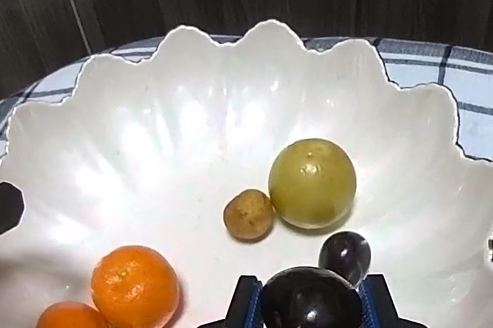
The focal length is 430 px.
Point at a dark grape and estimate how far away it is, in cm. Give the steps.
Position in the image: (344, 253)
Opposite edges: (324, 242), (369, 267)
Size in the image = √((369 - 324)² + (267 - 242)²) = 51 px
Real size ≈ 2.5 cm
Distance = focal length × real size / size in the image = 430 × 2.5 / 51 = 21.1 cm
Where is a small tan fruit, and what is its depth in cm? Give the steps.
Position in the image: (247, 215)
Opposite edges: (228, 231), (271, 202)
Size in the image = √((271 - 228)² + (231 - 202)²) = 52 px
Real size ≈ 2.8 cm
Distance = focal length × real size / size in the image = 430 × 2.8 / 52 = 23.2 cm
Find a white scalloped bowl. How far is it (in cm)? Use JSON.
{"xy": [164, 137], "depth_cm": 27.5}
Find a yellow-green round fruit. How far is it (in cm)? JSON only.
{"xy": [311, 183], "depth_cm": 21.3}
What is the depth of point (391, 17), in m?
0.65
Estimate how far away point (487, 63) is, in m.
0.34
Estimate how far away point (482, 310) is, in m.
0.15
